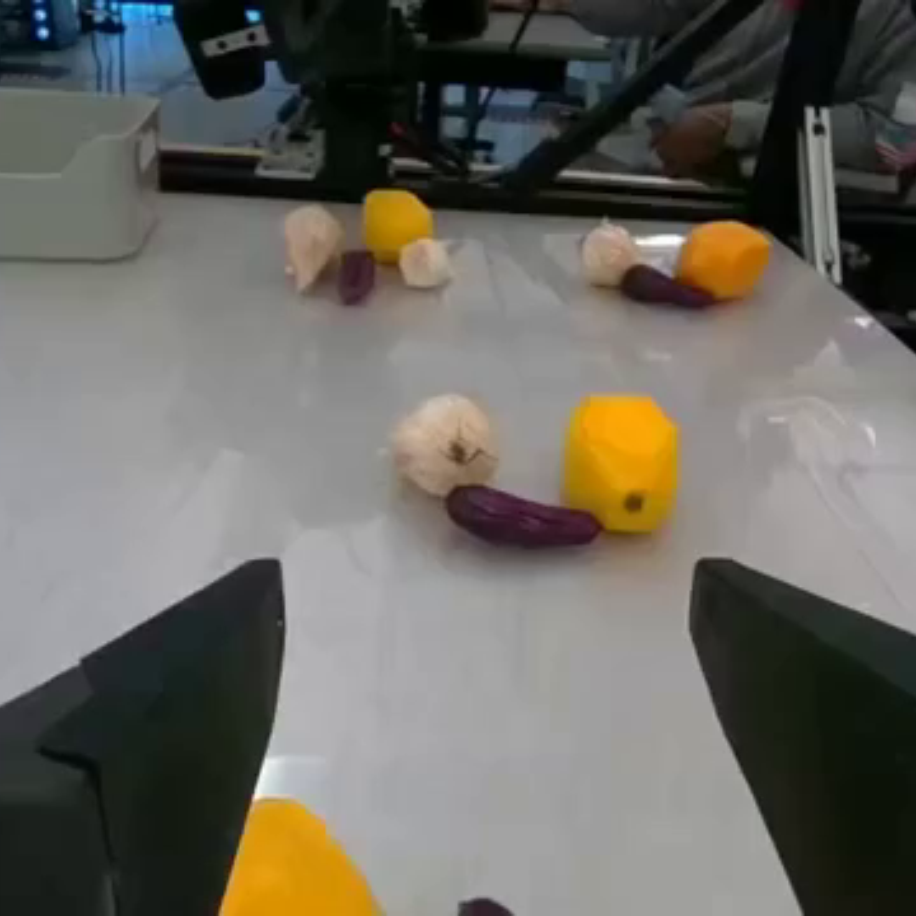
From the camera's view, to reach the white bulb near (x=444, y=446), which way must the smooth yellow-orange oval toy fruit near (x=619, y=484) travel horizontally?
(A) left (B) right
A
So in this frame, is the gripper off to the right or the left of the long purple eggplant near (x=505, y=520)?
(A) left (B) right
A
